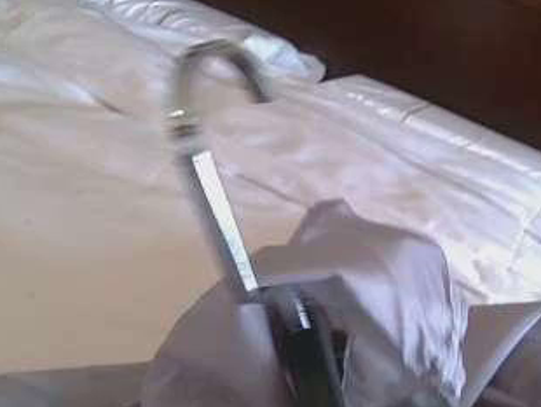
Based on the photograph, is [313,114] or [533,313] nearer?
[533,313]

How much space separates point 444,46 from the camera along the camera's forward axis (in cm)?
171.0

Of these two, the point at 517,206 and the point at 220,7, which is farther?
the point at 220,7

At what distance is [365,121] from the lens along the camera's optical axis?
3.205 ft

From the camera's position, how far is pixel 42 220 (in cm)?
48.2

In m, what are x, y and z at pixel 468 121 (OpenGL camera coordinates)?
(0.450, 0.185, -1.557)

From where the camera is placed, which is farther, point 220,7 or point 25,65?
point 220,7

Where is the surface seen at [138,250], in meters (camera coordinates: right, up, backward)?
(-0.093, -0.035, -0.498)

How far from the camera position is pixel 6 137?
58.7 cm

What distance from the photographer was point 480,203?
82.3cm

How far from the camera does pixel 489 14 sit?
5.443 ft

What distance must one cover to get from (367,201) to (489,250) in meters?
0.138

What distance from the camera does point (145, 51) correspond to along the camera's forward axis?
0.923 metres

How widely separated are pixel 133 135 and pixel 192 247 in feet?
0.716

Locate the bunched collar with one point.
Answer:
(363,301)

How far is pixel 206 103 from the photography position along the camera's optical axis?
85.7cm

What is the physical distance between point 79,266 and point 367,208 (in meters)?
0.354

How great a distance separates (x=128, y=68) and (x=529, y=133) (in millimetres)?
1135
